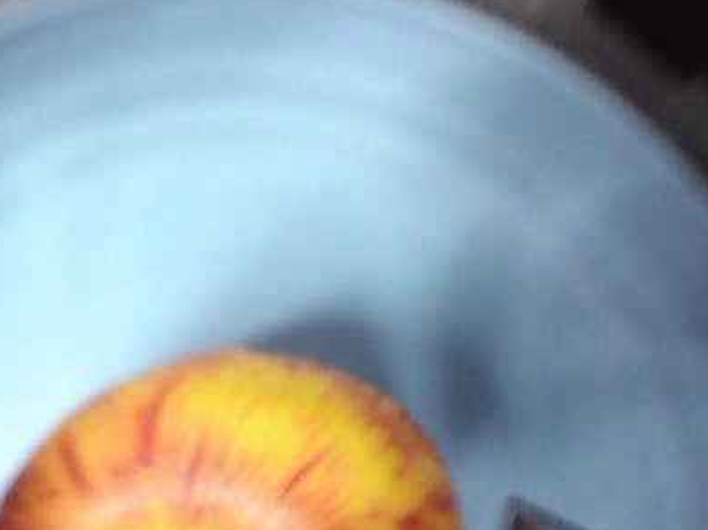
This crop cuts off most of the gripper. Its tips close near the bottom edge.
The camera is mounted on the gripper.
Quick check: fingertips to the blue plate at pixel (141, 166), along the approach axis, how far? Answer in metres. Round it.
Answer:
0.04
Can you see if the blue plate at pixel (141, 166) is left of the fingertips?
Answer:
yes
